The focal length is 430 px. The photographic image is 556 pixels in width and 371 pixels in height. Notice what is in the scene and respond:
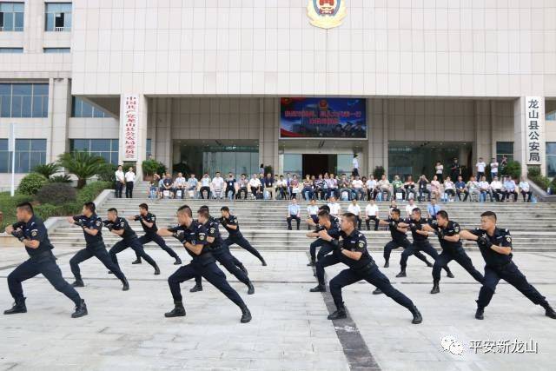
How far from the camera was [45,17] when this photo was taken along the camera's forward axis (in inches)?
1532

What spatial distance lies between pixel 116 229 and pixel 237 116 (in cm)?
2512

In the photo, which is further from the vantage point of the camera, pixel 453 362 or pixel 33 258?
pixel 33 258

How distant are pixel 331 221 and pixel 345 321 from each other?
3427 mm

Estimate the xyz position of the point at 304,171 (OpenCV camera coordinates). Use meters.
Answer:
(2.19, -1.15, 35.19)

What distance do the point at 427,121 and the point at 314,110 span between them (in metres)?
9.16

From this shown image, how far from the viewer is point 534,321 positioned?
21.6 ft

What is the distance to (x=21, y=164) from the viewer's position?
35344 mm

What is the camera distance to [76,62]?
91.5ft

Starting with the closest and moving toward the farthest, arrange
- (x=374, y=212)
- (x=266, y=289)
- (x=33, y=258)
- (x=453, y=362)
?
(x=453, y=362)
(x=33, y=258)
(x=266, y=289)
(x=374, y=212)

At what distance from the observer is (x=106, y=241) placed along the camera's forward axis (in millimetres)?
16844

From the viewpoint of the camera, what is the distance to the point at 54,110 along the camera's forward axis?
3538 cm

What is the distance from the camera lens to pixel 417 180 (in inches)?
1368

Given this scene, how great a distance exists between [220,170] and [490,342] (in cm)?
3163

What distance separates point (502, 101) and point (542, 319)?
1208 inches

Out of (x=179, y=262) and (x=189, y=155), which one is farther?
(x=189, y=155)

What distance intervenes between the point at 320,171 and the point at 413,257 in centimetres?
2102

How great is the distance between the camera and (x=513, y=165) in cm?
2617

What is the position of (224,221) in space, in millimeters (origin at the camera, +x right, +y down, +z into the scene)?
(-1414, 965, 11250)

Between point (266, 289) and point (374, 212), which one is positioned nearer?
point (266, 289)

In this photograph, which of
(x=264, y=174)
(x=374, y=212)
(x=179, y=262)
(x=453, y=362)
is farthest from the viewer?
(x=264, y=174)

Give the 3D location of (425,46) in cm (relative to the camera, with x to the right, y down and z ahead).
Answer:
(967, -912, 2791)

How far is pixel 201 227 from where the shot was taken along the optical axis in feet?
21.4
